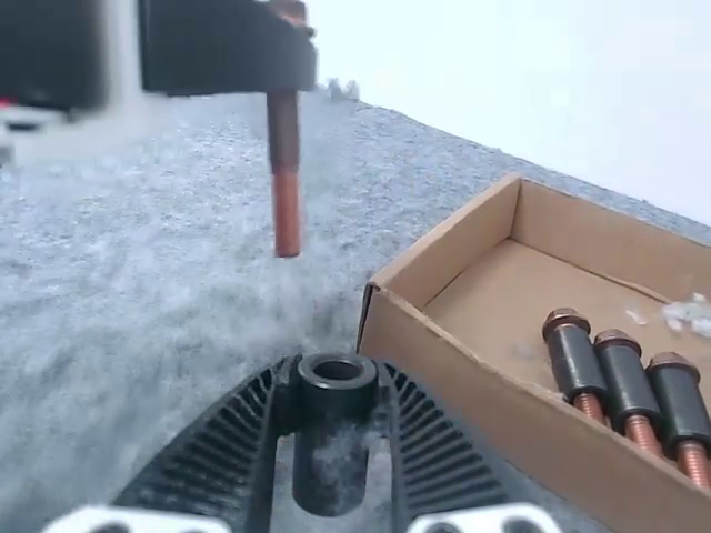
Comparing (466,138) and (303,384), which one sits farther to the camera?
(466,138)

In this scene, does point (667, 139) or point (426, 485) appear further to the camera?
point (667, 139)

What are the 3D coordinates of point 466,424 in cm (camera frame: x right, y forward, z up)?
(1.9, 9.6, -3.0)

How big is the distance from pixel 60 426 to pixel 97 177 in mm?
186

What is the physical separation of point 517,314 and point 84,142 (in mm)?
205

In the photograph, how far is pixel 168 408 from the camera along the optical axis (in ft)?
0.600

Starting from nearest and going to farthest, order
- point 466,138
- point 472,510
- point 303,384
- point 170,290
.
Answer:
point 472,510 → point 303,384 → point 170,290 → point 466,138

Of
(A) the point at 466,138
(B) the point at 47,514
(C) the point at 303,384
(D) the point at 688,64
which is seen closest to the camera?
(C) the point at 303,384

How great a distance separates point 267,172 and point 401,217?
0.100m

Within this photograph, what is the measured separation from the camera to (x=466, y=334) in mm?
227

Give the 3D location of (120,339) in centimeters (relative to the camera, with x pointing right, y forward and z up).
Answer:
(-10.1, 20.7, -3.0)

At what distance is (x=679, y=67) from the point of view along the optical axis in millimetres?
325

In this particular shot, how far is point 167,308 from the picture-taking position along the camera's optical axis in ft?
0.735

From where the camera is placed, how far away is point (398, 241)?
0.949 feet

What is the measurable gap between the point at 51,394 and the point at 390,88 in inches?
14.60

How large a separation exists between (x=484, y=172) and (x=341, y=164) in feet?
0.360

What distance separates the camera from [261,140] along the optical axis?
15.09 inches

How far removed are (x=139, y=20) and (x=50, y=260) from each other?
198mm

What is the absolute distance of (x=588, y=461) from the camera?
0.154 m

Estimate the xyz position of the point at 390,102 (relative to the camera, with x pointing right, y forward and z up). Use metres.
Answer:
(0.022, 0.463, 0.152)

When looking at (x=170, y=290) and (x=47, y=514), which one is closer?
(x=47, y=514)

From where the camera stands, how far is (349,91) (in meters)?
0.484

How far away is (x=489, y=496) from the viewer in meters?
0.079
